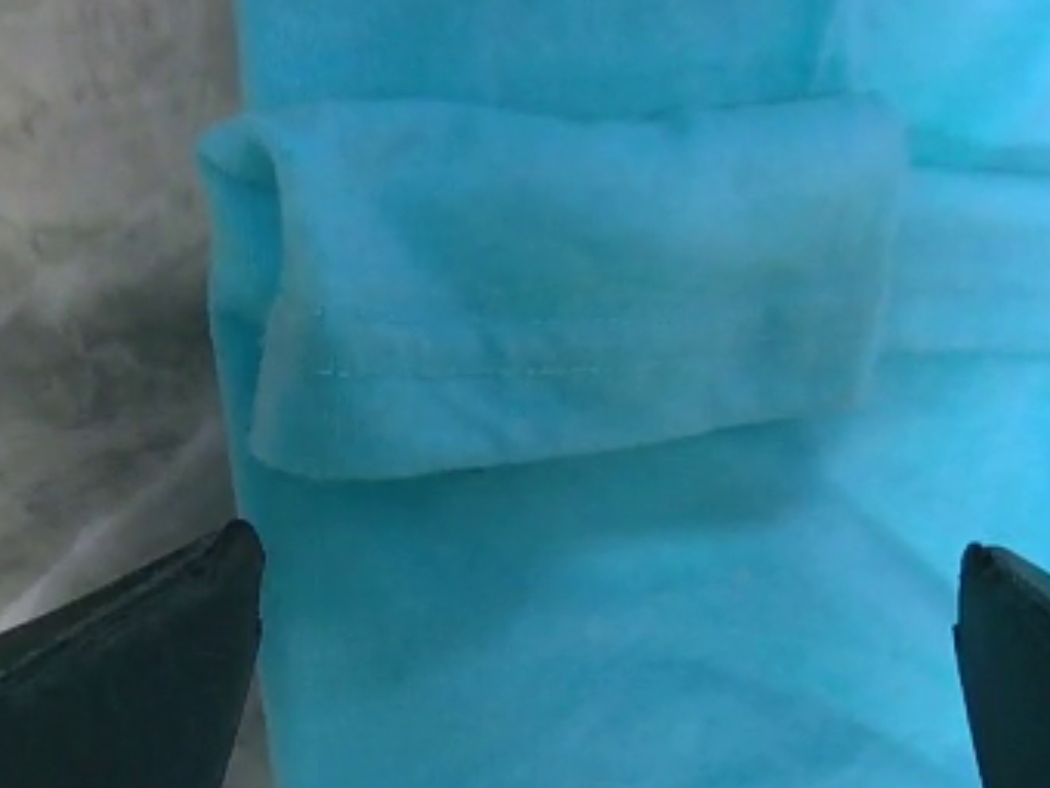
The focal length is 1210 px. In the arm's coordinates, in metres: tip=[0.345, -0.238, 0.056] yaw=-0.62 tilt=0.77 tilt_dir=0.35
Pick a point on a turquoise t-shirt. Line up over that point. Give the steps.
Turquoise t-shirt: at (847, 128)
Where the gripper would land: (512, 493)
Gap right in the image ~ 0.044 m
Gap up in the image ~ 0.051 m
Image right, in the arm's axes = (cos(yaw), sin(yaw)) = (cos(-0.62), sin(-0.62)) = (0.814, -0.581)
Image up, in the arm's axes = (-sin(yaw), cos(yaw)) = (0.581, 0.814)
Move = gap right * image right + gap up * image up = 0.044 * (0.814, -0.581) + 0.051 * (0.581, 0.814) = (0.065, 0.016) m
Target = tip + move = (0.345, -0.238) + (0.065, 0.016) = (0.410, -0.222) m
Distance to move = sqrt(0.065**2 + 0.016**2) = 0.067 m
Lined up before the move (within 0.02 m)? 0.067 >= 0.02, so no
